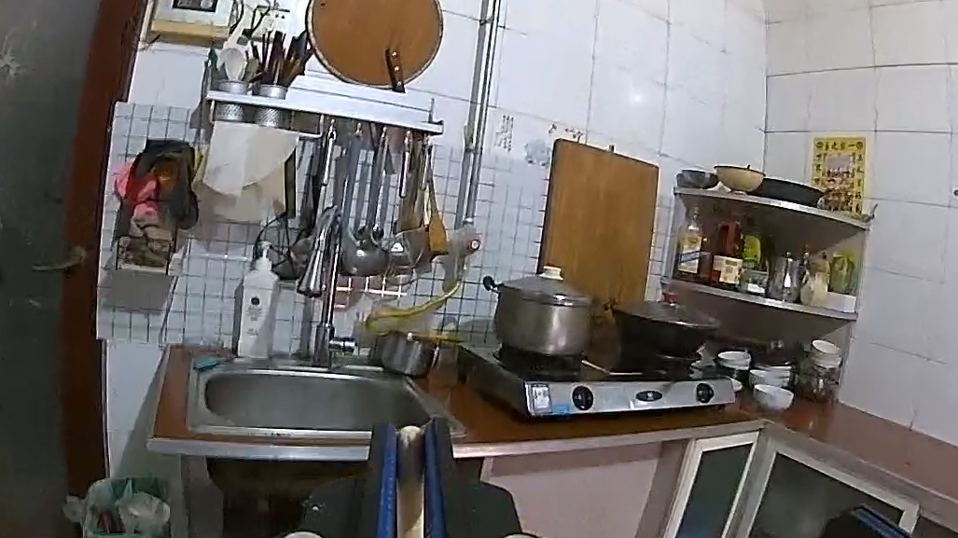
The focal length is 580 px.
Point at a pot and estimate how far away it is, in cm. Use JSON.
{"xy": [540, 313], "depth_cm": 128.8}
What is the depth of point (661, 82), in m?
1.771
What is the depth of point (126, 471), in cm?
139.0
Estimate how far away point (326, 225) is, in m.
1.388
